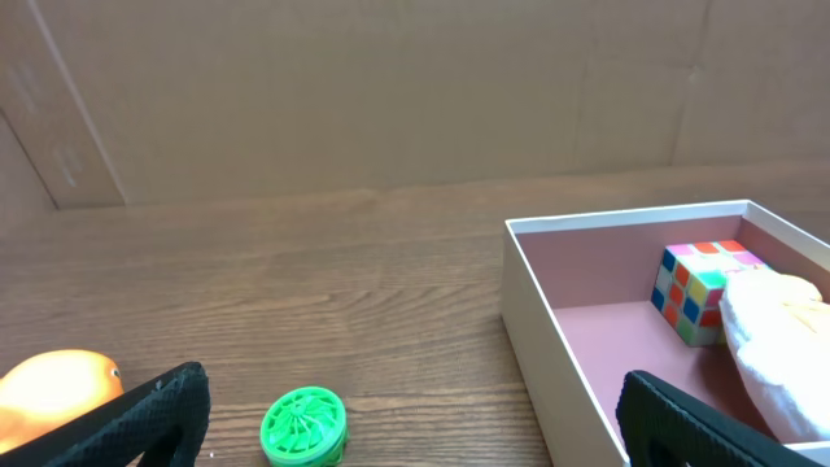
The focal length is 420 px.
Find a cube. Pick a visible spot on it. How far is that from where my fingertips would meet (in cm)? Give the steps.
Where the fingertips would meet: at (411, 384), depth ≈ 9.5 cm
Cube: at (698, 265), depth ≈ 30.9 cm
Ahead = object depth - fingertip depth = 30.9 - 9.5 = 21.4 cm
Right of the fingertips ≈ 21.0 cm
Down from the fingertips ≈ -1.1 cm
Straight-line distance = √(ahead² + right² + down²) = √(21.4² + 21.0² + (-1.1)²) = 30.0 cm
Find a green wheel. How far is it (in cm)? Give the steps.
Location: (304, 432)
Edges: (261, 426), (346, 426)
Span in the image = 346 - 261 = 85 px
True span ≈ 5.3 cm
Depth = focal length × true span / span in the image = 420 × 5.3 / 85 = 26.2 cm
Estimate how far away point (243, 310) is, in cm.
38.9
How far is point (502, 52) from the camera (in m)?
0.52
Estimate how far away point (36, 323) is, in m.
0.39
